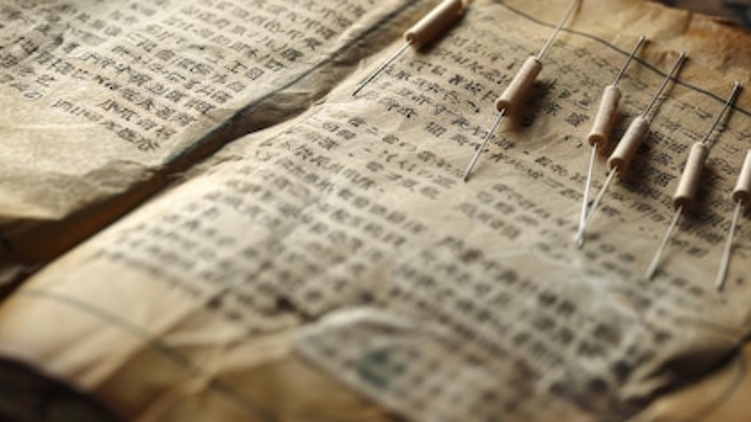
Q: Distance of the acupuncture needle at (604, 125) from the lens? I need it in m.
A: In camera coordinates, the acupuncture needle at (604, 125) has a depth of 0.487 metres.
